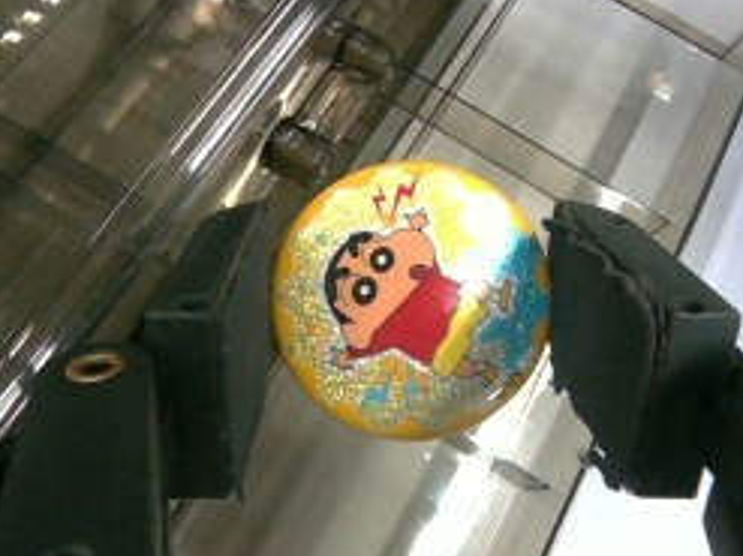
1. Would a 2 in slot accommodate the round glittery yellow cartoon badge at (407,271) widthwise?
Yes
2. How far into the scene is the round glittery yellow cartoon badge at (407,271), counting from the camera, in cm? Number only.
8.7
